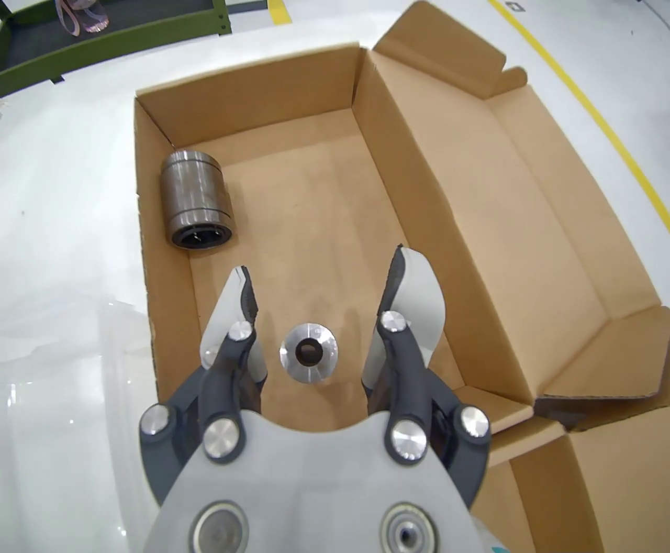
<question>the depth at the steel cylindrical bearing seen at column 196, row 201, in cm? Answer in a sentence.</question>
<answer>Looking through the camera, the steel cylindrical bearing seen at column 196, row 201 is about 19.3 centimeters away.</answer>
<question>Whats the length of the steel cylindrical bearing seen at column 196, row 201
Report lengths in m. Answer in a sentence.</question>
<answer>The estimated length of the steel cylindrical bearing seen at column 196, row 201 is 0.083 meters.</answer>
